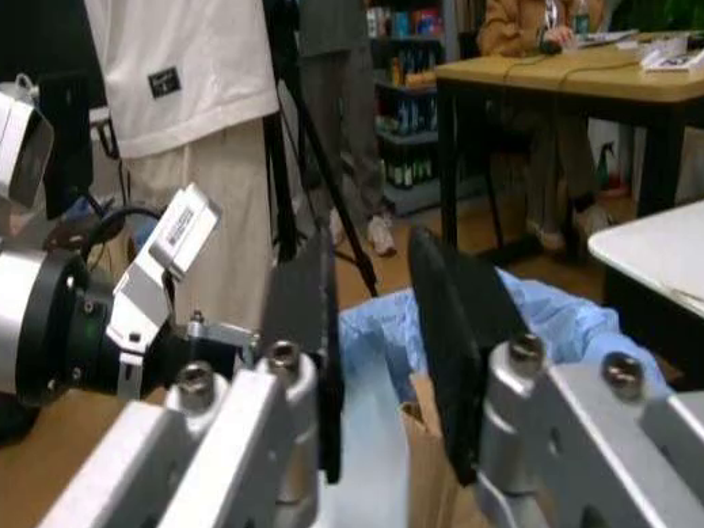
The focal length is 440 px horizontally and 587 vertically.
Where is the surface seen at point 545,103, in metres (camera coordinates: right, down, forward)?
(0.558, -0.346, 1.285)

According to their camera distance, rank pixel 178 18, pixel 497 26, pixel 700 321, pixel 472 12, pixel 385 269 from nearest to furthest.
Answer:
pixel 700 321
pixel 178 18
pixel 497 26
pixel 385 269
pixel 472 12

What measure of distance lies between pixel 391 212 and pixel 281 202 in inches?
73.35

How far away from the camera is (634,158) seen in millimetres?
2538

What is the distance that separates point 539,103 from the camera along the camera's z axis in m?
1.31

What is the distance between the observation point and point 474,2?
3442 millimetres

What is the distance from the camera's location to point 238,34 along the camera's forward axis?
70.1 centimetres

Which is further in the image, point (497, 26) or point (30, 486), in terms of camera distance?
point (497, 26)

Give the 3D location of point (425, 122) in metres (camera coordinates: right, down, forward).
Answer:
(0.454, -0.656, 2.734)

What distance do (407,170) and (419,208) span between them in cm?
19.9

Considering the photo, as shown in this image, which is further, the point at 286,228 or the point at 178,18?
the point at 286,228

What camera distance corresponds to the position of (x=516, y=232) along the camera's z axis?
226.0 centimetres

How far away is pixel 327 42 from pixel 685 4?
1632 mm

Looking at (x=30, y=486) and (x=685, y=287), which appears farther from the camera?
(x=30, y=486)

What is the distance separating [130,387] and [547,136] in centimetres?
196.5

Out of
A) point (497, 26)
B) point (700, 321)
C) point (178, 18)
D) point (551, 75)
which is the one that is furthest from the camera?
point (497, 26)

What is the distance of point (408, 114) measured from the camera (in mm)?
2718

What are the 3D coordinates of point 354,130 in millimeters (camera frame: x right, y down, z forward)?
(17, -551, 2421)

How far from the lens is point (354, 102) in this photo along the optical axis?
2.37 m

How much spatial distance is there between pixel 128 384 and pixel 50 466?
144.6 cm

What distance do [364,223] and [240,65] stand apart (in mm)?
1897

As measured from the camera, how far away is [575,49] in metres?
1.66

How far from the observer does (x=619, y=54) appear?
1.38 m
